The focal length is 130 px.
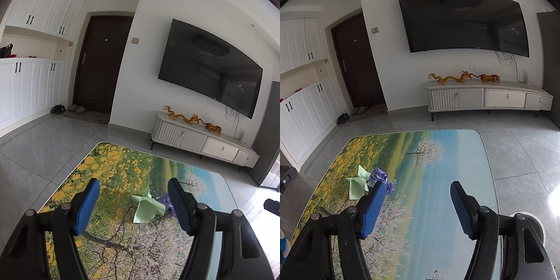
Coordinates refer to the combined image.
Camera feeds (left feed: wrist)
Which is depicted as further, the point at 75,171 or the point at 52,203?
the point at 75,171

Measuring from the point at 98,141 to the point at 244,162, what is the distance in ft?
6.973

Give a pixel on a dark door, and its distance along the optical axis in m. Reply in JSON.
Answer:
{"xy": [99, 64], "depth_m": 2.003}

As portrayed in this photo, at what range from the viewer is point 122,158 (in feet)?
1.545

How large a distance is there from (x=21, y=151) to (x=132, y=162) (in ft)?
4.029

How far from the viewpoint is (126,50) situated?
4.572ft

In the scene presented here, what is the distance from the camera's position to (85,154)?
1182 millimetres

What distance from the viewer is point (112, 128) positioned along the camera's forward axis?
5.953 ft

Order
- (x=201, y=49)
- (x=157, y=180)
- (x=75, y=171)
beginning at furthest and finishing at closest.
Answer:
(x=201, y=49) → (x=157, y=180) → (x=75, y=171)

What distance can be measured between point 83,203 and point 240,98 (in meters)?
2.074

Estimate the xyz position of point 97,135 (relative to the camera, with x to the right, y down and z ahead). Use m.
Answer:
(-0.524, -0.057, 1.577)

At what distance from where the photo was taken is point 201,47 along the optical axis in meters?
1.213

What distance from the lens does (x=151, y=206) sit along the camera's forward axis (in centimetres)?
26.7

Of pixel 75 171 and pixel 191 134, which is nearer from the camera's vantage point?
pixel 75 171

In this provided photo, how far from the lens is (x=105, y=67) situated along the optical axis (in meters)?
2.009

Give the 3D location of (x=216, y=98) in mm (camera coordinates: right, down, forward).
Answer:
(1002, -545, 1466)

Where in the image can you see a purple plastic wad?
(165, 199)

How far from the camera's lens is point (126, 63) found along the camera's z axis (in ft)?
4.789

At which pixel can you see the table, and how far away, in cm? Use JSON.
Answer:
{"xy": [114, 172], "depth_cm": 39.3}

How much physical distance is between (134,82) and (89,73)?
44.54 inches

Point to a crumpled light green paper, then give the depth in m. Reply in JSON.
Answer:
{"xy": [147, 208], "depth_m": 0.264}
